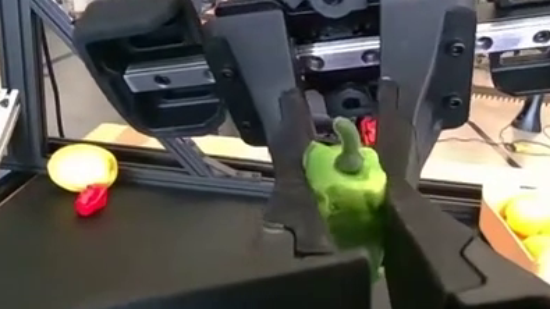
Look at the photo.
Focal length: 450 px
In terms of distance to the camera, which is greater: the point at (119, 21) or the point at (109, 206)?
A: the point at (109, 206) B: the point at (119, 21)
A
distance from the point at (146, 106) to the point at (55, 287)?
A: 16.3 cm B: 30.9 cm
B
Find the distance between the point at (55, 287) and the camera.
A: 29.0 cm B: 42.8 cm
B
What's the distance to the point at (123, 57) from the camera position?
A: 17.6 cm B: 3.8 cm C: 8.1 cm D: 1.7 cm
A
